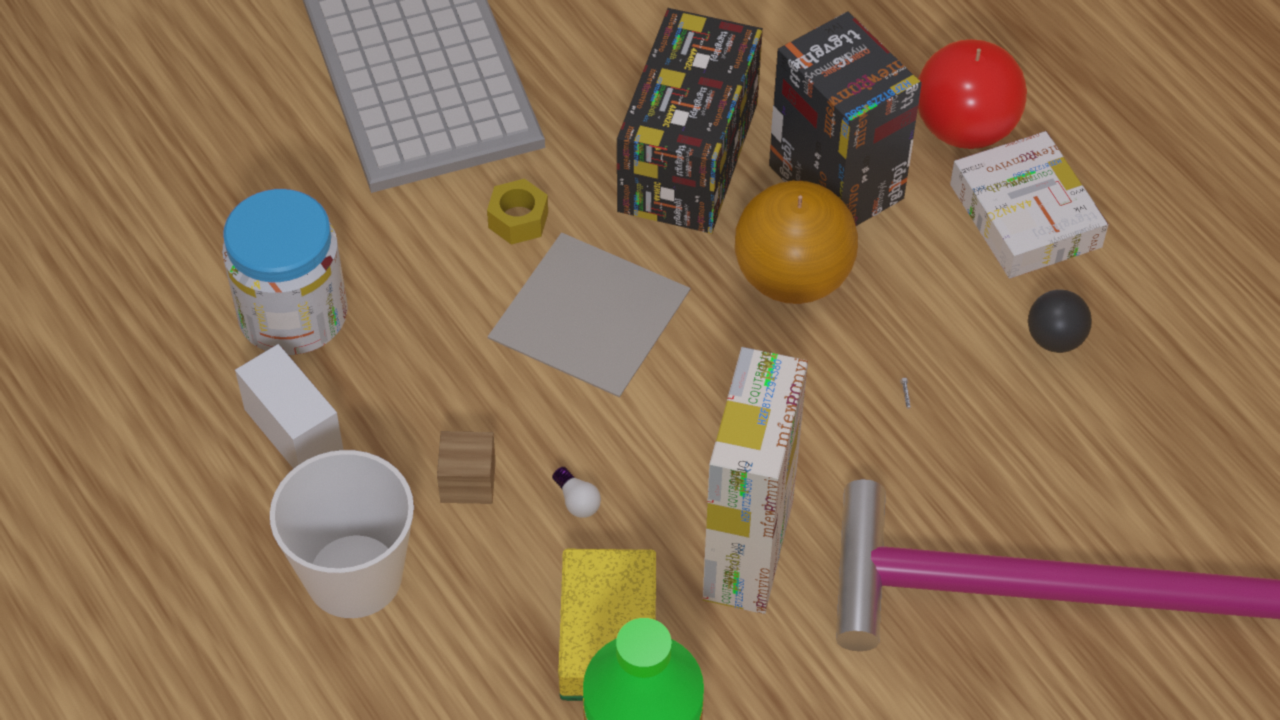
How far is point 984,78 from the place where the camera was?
1.658 meters

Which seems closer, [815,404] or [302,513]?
[302,513]

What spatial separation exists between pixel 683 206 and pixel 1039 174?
0.252 metres

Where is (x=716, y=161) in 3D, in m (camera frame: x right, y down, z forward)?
(0.052, -0.134, 1.606)

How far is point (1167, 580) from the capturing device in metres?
1.479

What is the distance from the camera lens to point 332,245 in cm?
156.1

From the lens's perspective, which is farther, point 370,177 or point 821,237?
point 370,177

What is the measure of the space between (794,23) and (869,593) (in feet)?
1.657

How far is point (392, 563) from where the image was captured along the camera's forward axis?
4.737ft

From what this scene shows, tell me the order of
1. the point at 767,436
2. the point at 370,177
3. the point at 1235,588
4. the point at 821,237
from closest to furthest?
the point at 767,436
the point at 1235,588
the point at 821,237
the point at 370,177

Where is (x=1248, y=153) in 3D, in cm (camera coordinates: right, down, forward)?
(43.9, -14.9, 171.1)

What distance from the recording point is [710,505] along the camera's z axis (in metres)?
1.403

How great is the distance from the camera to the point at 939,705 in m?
1.458

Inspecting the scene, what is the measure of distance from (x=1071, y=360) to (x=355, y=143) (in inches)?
20.80

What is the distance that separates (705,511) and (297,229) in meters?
0.323

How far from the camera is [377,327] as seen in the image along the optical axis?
1620mm

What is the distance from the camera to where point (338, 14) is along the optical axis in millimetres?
1765
